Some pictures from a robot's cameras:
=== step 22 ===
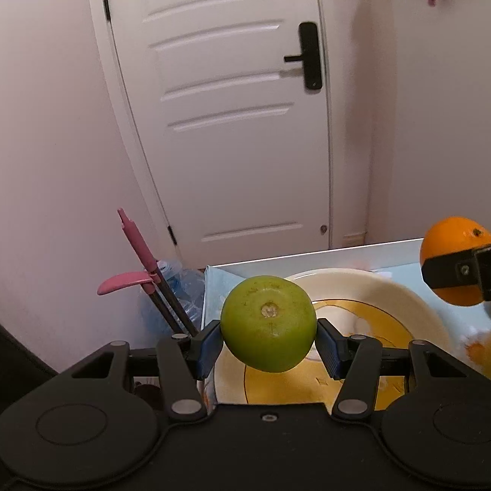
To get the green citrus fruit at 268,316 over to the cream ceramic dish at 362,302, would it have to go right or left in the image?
right
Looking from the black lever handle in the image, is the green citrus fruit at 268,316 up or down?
down
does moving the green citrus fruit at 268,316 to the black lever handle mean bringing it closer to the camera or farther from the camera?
farther
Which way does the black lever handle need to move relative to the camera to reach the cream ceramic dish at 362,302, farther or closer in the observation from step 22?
closer
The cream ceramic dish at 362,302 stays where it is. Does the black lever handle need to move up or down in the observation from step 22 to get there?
down
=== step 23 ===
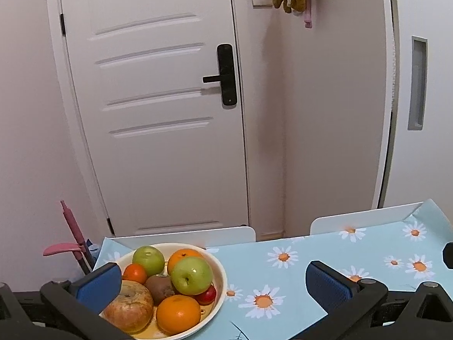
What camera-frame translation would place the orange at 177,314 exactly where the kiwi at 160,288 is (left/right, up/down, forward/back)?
left 28 millimeters / up 21 millimeters / forward 39 millimeters
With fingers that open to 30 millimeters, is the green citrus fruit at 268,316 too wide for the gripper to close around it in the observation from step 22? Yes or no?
yes
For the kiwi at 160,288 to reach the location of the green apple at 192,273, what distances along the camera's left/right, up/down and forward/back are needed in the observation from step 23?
right 46 millimeters / up 26 millimeters / back 17 millimeters
